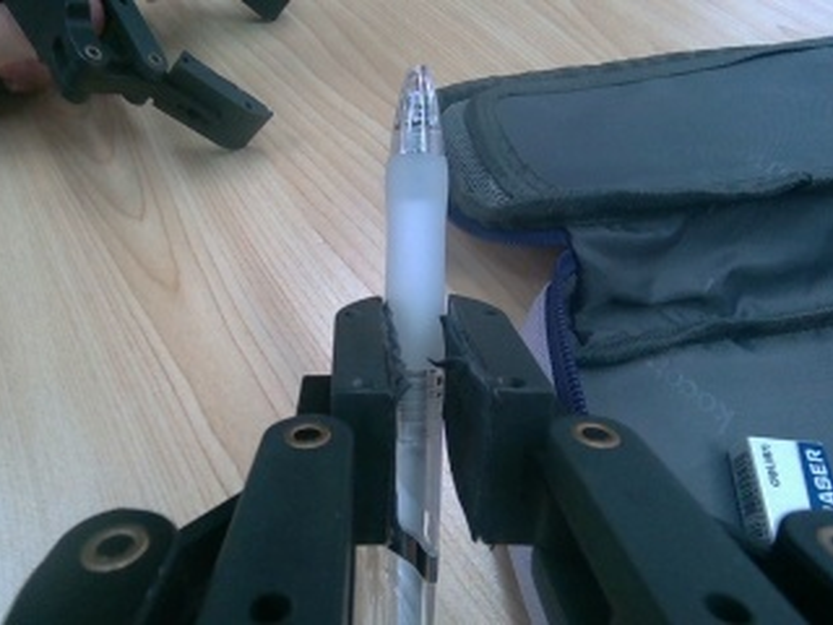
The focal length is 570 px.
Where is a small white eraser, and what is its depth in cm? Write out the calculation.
Position in the image: (782, 475)
Endpoints: (739, 495), (830, 474)
Size in the image = √((830 − 739)² + (495 − 474)²) = 93 px
Real size ≈ 2.1 cm
Depth = focal length × real size / size in the image = 570 × 2.1 / 93 = 12.9 cm
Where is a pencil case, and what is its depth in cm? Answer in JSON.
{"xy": [709, 170], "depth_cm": 16.4}
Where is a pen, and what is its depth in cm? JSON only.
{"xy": [415, 165], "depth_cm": 10.4}
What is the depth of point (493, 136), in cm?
19.2
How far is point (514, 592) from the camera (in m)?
0.139
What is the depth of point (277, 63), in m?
0.266
